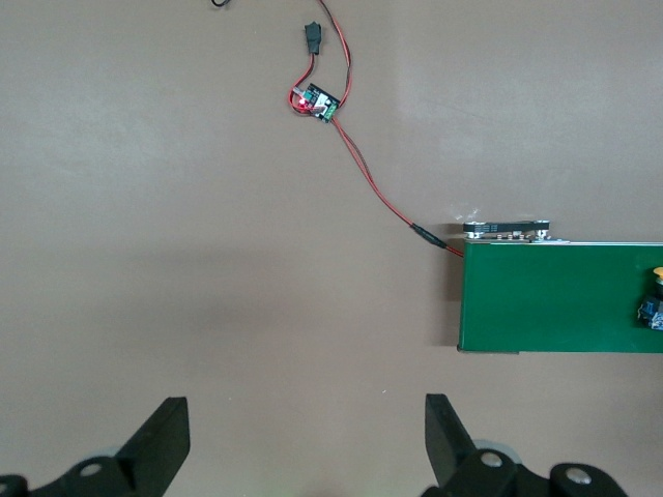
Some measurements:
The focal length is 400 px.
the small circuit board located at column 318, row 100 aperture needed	0.04 meters
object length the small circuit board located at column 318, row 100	0.05 meters
